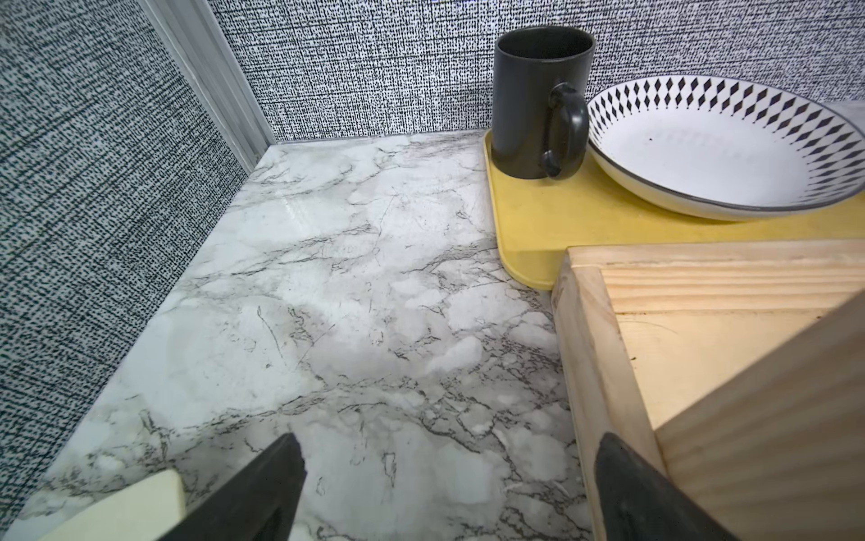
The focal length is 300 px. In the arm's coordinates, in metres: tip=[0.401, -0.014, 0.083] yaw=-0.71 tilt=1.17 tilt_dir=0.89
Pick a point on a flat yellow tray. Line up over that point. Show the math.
Flat yellow tray: pixel (528, 224)
Where the gripper would land: (452, 484)
Gap right in the image ≈ 0.067 m
Gap up in the image ≈ 0.170 m
Image right, in the arm's axes = (cos(yaw), sin(yaw)) = (cos(-0.71), sin(-0.71)) = (0.758, -0.652)
Image up, in the arm's axes = (-sin(yaw), cos(yaw)) = (0.652, 0.758)
Move = gap right * image right + gap up * image up = 0.067 * (0.758, -0.652) + 0.170 * (0.652, 0.758) = (0.162, 0.085) m
New position = tip + move = (0.401, -0.014) + (0.162, 0.085) = (0.563, 0.071) m
Distance to move = sqrt(0.162^2 + 0.085^2) = 0.183 m
Lined up before moving (within 0.02 m)? 0.183 >= 0.02, so no
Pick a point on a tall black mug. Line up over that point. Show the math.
Tall black mug: pixel (539, 102)
Where the gripper would land: (452, 484)
Gap right in the image ≈ 0.078 m
Gap up in the image ≈ 0.230 m
Image right, in the arm's axes = (cos(yaw), sin(yaw)) = (cos(-0.71), sin(-0.71)) = (0.758, -0.652)
Image up, in the arm's axes = (-sin(yaw), cos(yaw)) = (0.652, 0.758)
Move = gap right * image right + gap up * image up = 0.078 * (0.758, -0.652) + 0.230 * (0.652, 0.758) = (0.209, 0.123) m
New position = tip + move = (0.401, -0.014) + (0.209, 0.123) = (0.610, 0.109) m
Distance to move = sqrt(0.209^2 + 0.123^2) = 0.243 m
Lined up before moving (within 0.02 m)? 0.243 >= 0.02, so no
